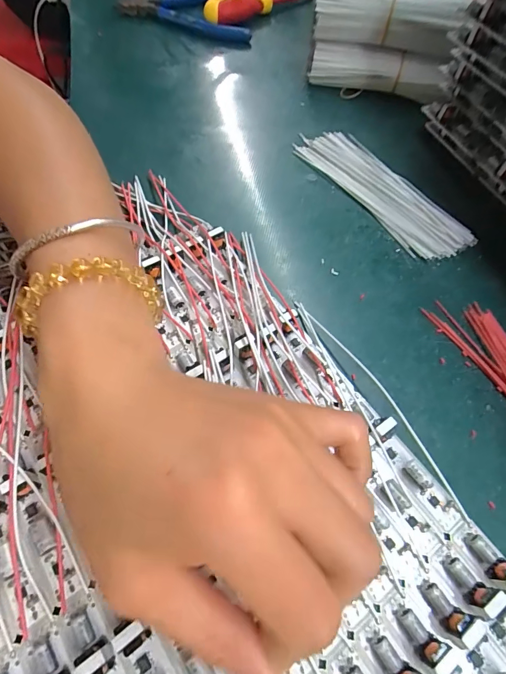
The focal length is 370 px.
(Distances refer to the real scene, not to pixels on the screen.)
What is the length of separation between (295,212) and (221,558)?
232 mm

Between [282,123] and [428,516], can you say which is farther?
[282,123]

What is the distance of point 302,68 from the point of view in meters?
0.337

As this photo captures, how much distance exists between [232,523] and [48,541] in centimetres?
11.2

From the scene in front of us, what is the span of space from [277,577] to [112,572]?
48 millimetres

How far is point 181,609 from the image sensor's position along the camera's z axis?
105 mm

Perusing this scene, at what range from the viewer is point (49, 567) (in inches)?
6.07

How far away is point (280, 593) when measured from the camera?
9.0cm

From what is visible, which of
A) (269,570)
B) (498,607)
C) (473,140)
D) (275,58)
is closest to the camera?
(269,570)

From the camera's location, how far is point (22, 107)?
7.77 inches

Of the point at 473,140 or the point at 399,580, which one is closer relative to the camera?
the point at 399,580

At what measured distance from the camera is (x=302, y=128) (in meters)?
0.309

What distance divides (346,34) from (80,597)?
0.423m

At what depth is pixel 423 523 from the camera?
170mm

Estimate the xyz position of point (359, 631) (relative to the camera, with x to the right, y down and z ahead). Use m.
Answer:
(0.043, 0.120, 0.150)

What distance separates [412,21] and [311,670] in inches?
16.60

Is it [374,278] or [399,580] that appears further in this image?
[374,278]

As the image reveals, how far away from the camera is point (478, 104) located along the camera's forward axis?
0.894 ft

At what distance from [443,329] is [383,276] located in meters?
0.050

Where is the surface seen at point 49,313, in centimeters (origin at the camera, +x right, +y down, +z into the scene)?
(-7.7, -0.9, 13.9)

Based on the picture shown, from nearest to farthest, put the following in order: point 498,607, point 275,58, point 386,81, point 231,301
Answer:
point 498,607
point 231,301
point 386,81
point 275,58

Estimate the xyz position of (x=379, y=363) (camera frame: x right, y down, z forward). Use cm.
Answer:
(7.3, 1.5, 21.2)

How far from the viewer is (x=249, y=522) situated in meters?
0.087
